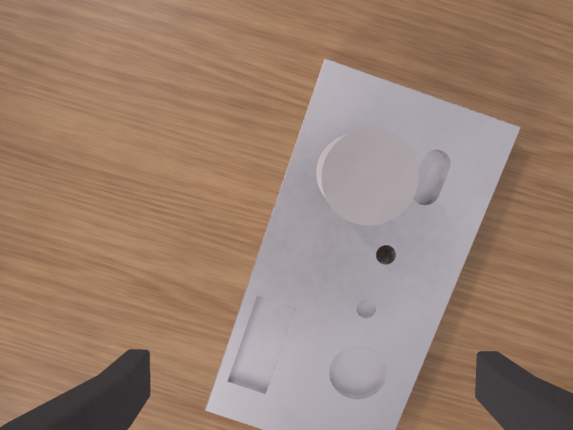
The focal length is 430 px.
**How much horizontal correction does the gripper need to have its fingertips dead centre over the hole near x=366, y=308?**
31 millimeters

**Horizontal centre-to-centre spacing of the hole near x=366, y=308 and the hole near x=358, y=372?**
35 millimeters

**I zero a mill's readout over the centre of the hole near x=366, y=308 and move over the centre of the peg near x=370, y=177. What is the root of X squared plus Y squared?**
70 millimeters

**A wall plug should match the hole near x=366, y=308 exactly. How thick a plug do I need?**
10 millimeters

